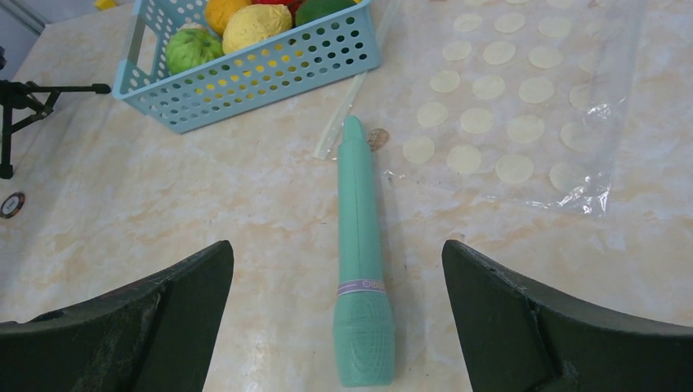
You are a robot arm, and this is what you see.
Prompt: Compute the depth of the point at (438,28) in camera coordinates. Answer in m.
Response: 0.39 metres.

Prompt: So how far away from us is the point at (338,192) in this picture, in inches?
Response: 12 inches.

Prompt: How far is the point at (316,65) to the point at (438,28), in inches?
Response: 6 inches.

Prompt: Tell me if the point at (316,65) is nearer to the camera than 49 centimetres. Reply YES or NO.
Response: YES.

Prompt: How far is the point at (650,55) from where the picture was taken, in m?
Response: 0.30 metres.

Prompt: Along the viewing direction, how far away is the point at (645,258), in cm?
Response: 24 centimetres.

